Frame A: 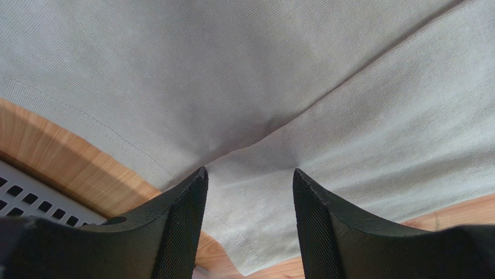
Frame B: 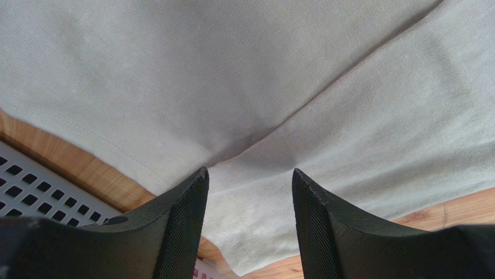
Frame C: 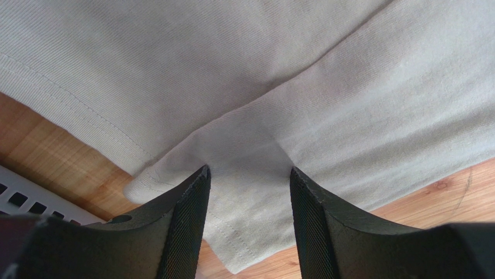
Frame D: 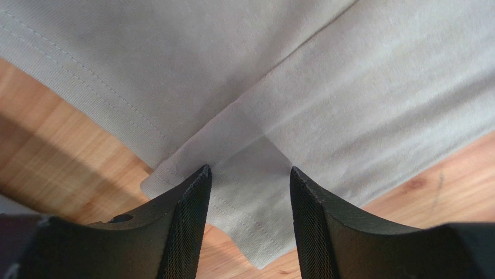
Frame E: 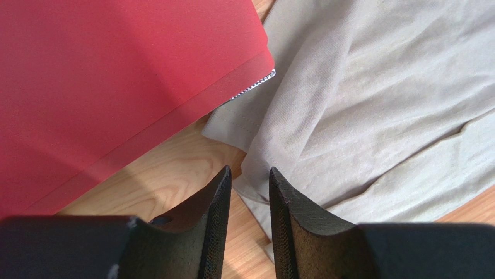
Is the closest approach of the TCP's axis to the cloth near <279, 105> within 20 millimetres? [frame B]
No

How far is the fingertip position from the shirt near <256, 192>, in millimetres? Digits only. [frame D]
20

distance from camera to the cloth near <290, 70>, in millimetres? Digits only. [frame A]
117

